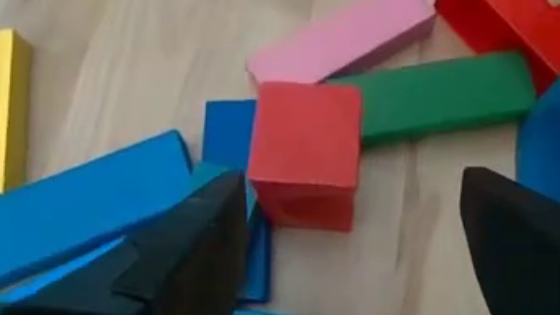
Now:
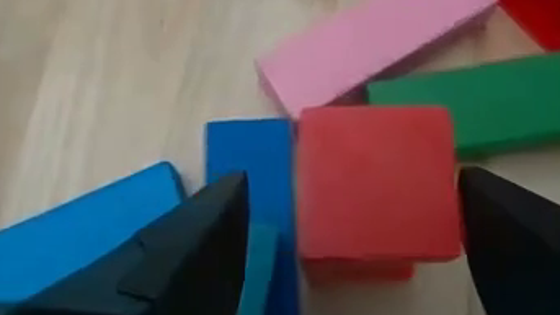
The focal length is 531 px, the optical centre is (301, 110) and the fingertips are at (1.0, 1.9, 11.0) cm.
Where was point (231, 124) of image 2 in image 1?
[224, 104]
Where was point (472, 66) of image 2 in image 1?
[415, 65]
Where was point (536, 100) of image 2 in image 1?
[458, 91]
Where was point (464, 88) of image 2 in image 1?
[407, 83]
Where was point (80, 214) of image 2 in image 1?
[107, 169]
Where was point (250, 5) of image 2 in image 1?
[244, 14]
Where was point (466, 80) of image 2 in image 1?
[408, 77]
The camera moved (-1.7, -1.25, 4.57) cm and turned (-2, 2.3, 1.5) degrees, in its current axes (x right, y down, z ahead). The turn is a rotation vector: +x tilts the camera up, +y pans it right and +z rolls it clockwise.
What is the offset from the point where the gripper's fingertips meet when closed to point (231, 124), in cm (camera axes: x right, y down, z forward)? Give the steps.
In image 1: (224, 104)
Lens distortion: small
Without the rotation = (224, 104) rotated by (2, -2.3, -1.5) degrees = (202, 88)
Shift in y = 88 − 124 = -36 px
Pixels from centre = 88 − 110 = -22 px
Depth = (focal length × move down − pixels from centre × move ahead) / shift = (531 × (-1.25) − (-22) × 4.57) / (-36) = (-663.75 − (-100.54)) / (-36) = -563.21 / (-36) = 15.6 cm
Right of the camera = (x − centre x) × depth / focal length = (231 − 301) × 15.6 / 531 = -2.1 cm
Down from the camera = (y − centre y) × depth / focal length = (124 − 110) × 15.6 / 531 = 0.4 cm
Offset = (right, down, depth) − fingertips = (-2.1, 0.4, 15.6) − (1.0, 1.9, 11.0) = (-3.1, -1.5, 4.6) cm
Between the fingers? no
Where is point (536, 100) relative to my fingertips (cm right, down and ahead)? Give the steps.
In image 1: (458, 91)
Lens distortion: small
Without the rotation = (458, 91) rotated by (2, -2.3, -1.5) degrees = (435, 69)
Shift in x = 435 − 536 = -101 px
Pixels from centre = 435 − 301 = 134 px
Depth = (focal length × move right − pixels from centre × move ahead) / shift = (531 × (-1.7) − 134 × 4.57) / (-101) = (-902.7 − 612.38) / (-101) = -1515.08 / (-101) = 15.0 cm
Right of the camera = (x − centre x) × depth / focal length = (536 − 301) × 15.0 / 531 = 6.6 cm
Down from the camera = (y − centre y) × depth / focal length = (100 − 110) × 15.0 / 531 = -0.3 cm
Offset = (right, down, depth) − fingertips = (6.6, -0.3, 15.0) − (1.0, 1.9, 11.0) = (5.6, -2.2, 4.0) cm
Between the fingers? no
